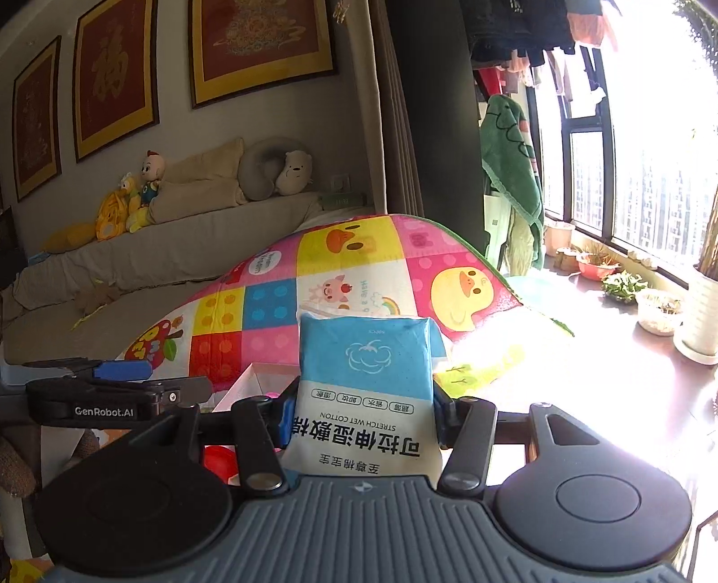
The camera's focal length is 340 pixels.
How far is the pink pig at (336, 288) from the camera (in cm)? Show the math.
Actual span ≈ 7.2 cm
Edge pixels: (311, 288), (351, 288)
Span in pixels = 351 - 311 = 40 px
Depth = focal length × actual span / span in pixels = 340 × 7.2 / 40 = 61.2 cm
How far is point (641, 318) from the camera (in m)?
1.339
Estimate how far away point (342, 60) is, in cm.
114.1
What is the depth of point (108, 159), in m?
1.325
